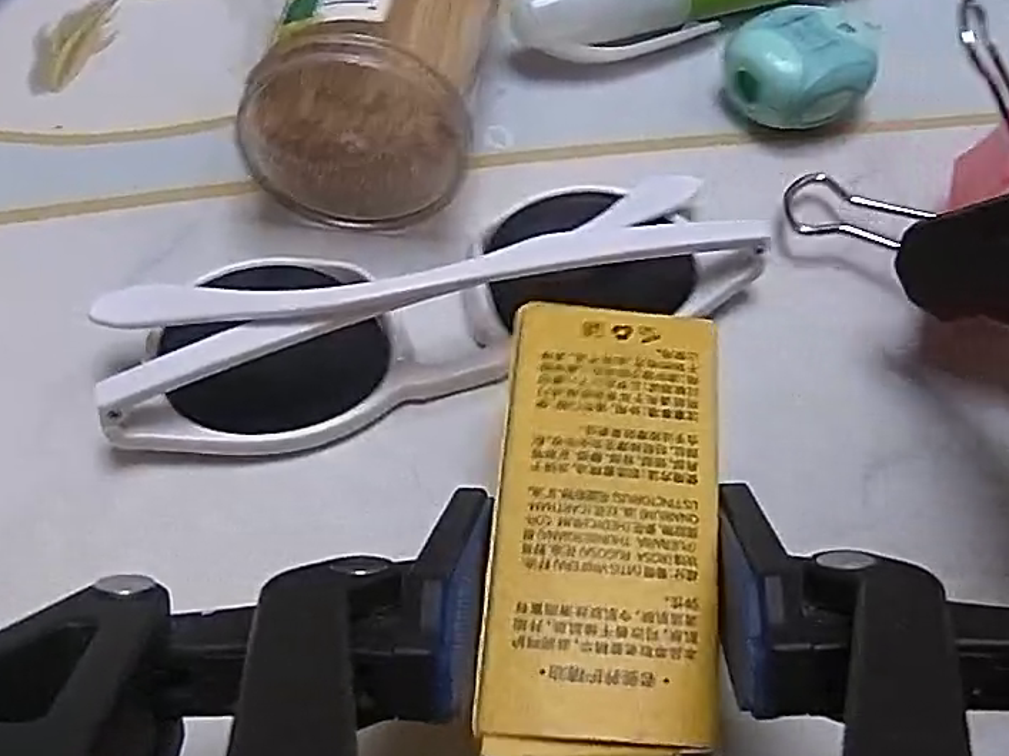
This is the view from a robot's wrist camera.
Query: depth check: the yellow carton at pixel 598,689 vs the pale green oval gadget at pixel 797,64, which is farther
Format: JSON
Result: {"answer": "pale green oval gadget"}
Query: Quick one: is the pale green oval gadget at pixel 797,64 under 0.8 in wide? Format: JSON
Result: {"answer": false}
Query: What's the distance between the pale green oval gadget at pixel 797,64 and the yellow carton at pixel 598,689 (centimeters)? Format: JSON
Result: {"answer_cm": 15.9}
